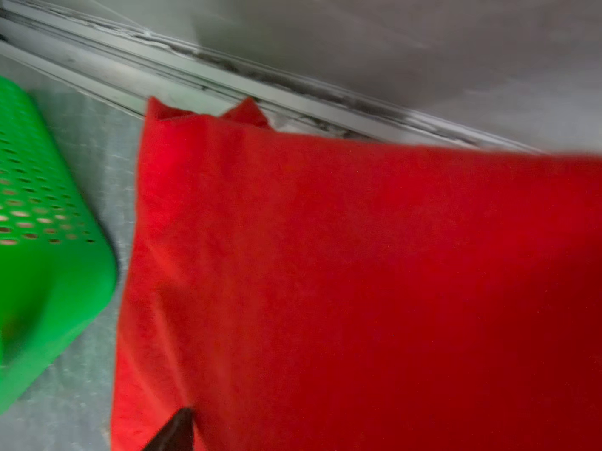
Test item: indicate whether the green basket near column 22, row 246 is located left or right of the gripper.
From what I can see, left.
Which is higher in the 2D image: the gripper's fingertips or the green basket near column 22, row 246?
The green basket near column 22, row 246 is higher in the 2D image.
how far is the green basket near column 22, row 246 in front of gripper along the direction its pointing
About 3.3 in along the axis.
